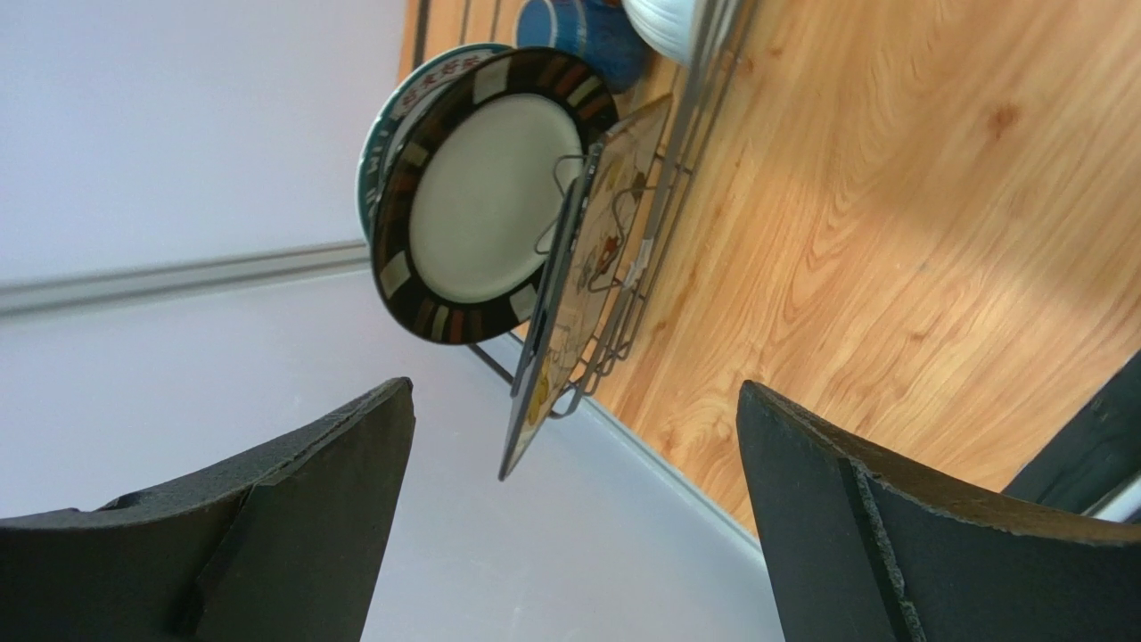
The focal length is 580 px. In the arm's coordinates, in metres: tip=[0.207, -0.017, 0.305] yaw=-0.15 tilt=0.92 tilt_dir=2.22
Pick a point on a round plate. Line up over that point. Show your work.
Round plate: pixel (489, 201)
Spot straight below the gripper: (913, 261)
Error right in the picture ≈ -0.241 m
Error up in the picture ≈ 0.030 m
Picture right, in the arm's axes = (cos(yaw), sin(yaw)) = (cos(-0.15), sin(-0.15)) = (0.989, -0.149)
Picture up, in the arm's axes = (-sin(yaw), cos(yaw)) = (0.149, 0.989)
Move = error right * picture right + error up * picture up = -0.241 * (0.989, -0.149) + 0.030 * (0.149, 0.989) = (-0.234, 0.066) m
New position = tip + move = (0.207, -0.017) + (-0.234, 0.066) = (-0.027, 0.049) m
Length of the move = sqrt((-0.234)^2 + 0.066^2) = 0.243 m
Lined up before the move (within 0.02 m)? 0.243 >= 0.02, so no
